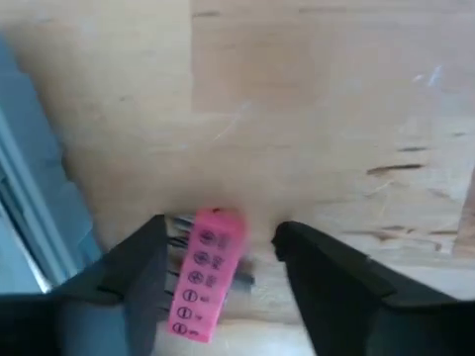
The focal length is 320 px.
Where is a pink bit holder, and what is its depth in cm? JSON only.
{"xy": [206, 272], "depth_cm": 11.3}
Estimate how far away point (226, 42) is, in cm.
9.4
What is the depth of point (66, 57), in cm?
10.5
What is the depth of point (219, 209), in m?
0.110
